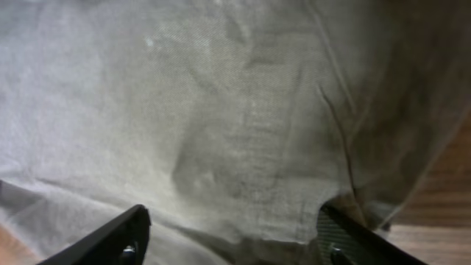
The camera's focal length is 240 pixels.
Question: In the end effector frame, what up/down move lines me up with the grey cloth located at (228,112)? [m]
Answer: 0.037 m up

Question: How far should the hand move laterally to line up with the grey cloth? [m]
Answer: 0.002 m to the left

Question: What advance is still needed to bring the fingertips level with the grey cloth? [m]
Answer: roughly 0.020 m

